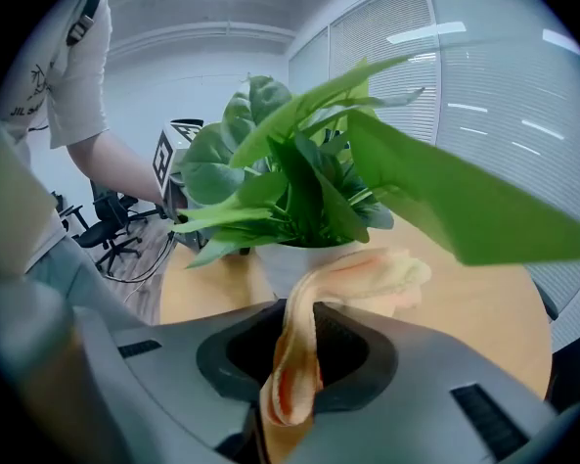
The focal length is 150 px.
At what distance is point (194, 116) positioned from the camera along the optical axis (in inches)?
65.93

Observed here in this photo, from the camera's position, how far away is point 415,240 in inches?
10.08

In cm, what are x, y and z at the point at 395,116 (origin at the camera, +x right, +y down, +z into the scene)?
(67.5, -74.5, 67.1)

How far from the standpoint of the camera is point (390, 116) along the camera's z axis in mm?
698

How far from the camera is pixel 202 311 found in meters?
0.150

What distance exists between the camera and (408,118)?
0.603 m

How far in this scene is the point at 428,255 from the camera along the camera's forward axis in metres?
0.213

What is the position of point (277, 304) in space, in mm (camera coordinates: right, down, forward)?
(-9, 51, 99)

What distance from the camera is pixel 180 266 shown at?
0.667 ft

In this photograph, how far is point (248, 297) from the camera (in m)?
0.168

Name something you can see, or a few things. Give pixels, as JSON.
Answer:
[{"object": "soft peach-and-cream cloth", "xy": [302, 318]}]
